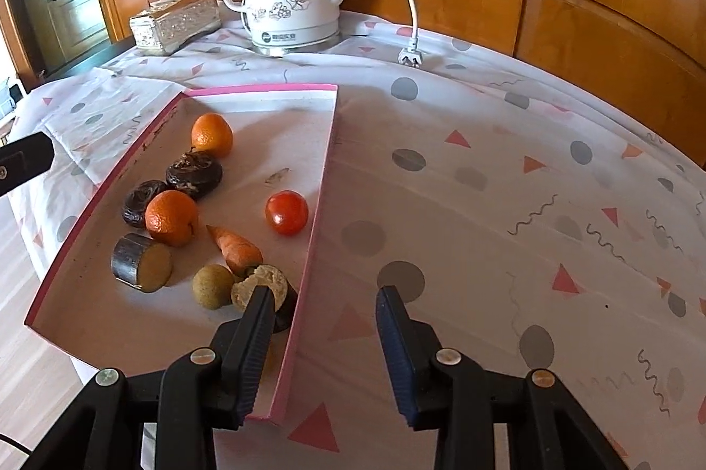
Which way, right or left, should the robot turn its wrist to bring the cut dark cylinder @ x=139, y=264 to the middle of the picture?
Answer:
left
Suppose the carrot gets nudged to the right in the picture; would it end up more centred?
Answer:
yes
To set a block down between the tomato @ x=286, y=212 and the cut dark cylinder @ x=139, y=264 in the image, which side of the tomato @ x=286, y=212 should it go on, left or right?
Answer:
left
